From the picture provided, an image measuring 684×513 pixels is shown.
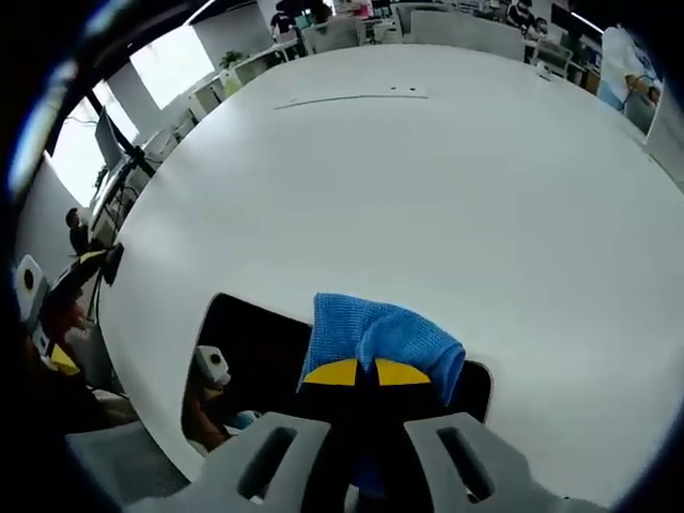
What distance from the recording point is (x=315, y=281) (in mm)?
167

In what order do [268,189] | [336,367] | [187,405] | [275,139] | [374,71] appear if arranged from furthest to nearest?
1. [374,71]
2. [275,139]
3. [268,189]
4. [187,405]
5. [336,367]

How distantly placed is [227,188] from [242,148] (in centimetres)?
10.4

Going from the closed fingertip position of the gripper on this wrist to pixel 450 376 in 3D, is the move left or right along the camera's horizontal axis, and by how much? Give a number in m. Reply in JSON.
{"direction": "right", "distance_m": 0.039}

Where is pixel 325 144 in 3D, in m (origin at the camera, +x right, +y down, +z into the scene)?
(-0.035, -0.142, 0.249)

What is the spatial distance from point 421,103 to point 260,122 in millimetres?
295

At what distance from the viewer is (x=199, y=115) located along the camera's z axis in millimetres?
2935

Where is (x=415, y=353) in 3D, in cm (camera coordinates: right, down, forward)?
(3.1, 4.8, 10.6)

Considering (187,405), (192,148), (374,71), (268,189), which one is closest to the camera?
(187,405)

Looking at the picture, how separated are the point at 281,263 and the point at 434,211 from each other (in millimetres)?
134

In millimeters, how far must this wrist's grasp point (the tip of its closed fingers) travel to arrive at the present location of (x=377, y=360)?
25

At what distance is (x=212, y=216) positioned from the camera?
0.240m

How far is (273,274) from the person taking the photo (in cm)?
17.8

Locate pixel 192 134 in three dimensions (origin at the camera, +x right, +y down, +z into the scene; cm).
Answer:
(-52.2, -41.0, 50.3)

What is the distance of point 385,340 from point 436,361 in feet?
0.097

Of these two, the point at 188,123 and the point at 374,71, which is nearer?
the point at 374,71

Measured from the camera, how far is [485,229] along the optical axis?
6.18 inches

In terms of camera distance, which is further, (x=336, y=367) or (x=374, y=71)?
(x=374, y=71)

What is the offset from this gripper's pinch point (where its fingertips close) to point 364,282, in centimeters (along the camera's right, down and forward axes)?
(-0.3, -4.0, 3.1)

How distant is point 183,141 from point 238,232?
0.645m

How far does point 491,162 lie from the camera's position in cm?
18.8

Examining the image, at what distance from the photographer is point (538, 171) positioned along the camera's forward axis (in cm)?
17.2

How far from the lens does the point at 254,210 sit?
22.2 centimetres

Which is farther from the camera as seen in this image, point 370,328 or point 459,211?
point 459,211

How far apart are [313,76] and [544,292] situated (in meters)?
0.651

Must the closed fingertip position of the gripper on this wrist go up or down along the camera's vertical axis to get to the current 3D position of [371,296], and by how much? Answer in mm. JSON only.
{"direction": "up", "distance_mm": 31}

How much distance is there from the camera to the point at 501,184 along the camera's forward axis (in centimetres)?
17.3
